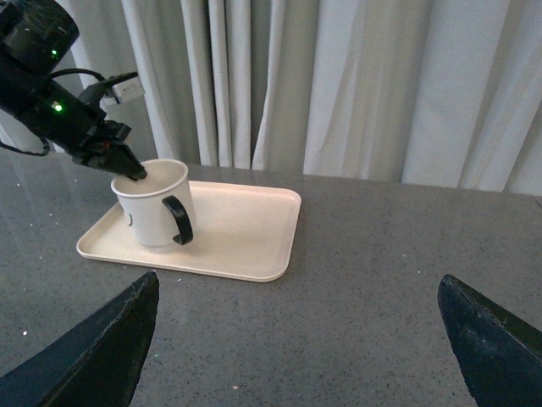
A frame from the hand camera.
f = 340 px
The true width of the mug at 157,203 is nine centimetres.
